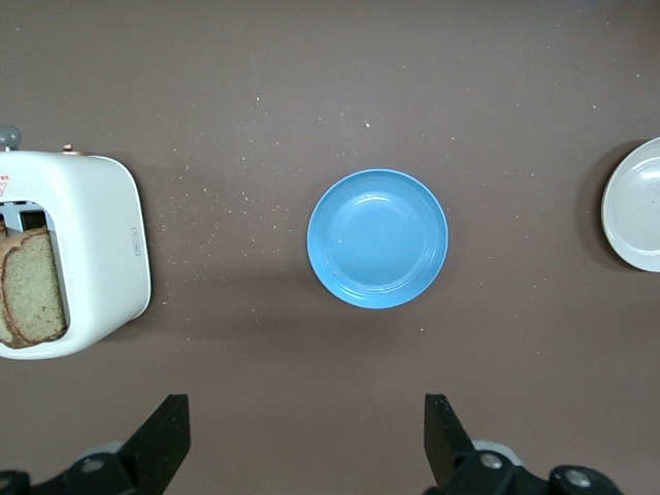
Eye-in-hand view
<question>Between the surface at (114,273) and the blue plate at (377,238), which is nearer the lens?
1: the surface at (114,273)
2: the blue plate at (377,238)</question>
<answer>1: the surface at (114,273)</answer>
<question>How far does the toaster at (89,253) lie from the point of view of this shot?
1: 212 mm
2: 424 mm</question>
<answer>2: 424 mm</answer>
<question>Find the distance between the surface at (159,380) and the camera.
1: 2282 mm
2: 313 mm
3: 607 mm
4: 1177 mm</question>
<answer>3: 607 mm</answer>
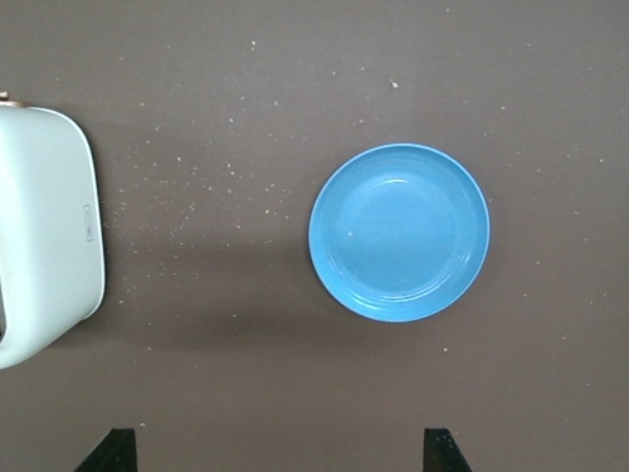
<question>How far does the surface at (103,428) lie from the point of view of this shot?
1: 147 mm
2: 585 mm
3: 293 mm</question>
<answer>2: 585 mm</answer>
<question>Find the distance between the surface at (292,19) and the camera.
1: 1055 mm
2: 4487 mm
3: 2175 mm
4: 511 mm</question>
<answer>4: 511 mm</answer>
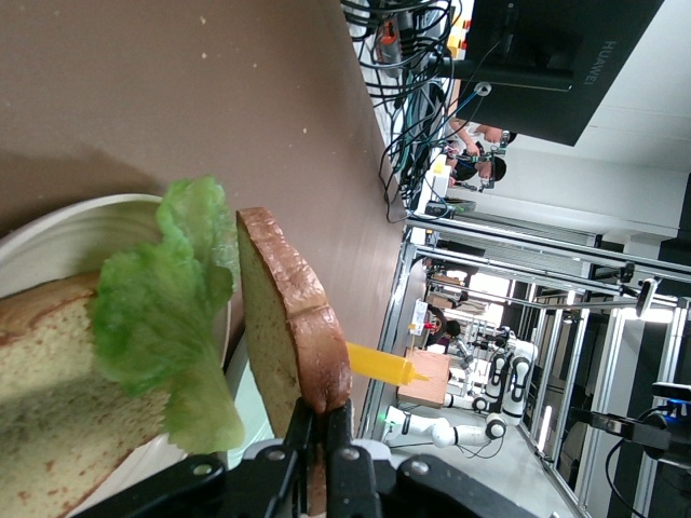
<question>How far does the slice at (287,336) lie from the point of view of this shot?
1: 263 mm
2: 92 mm
3: 445 mm
4: 156 mm</question>
<answer>4: 156 mm</answer>
<question>Find the distance between the surface at (370,172) and the camera.
1: 510 mm
2: 1100 mm
3: 749 mm</question>
<answer>3: 749 mm</answer>
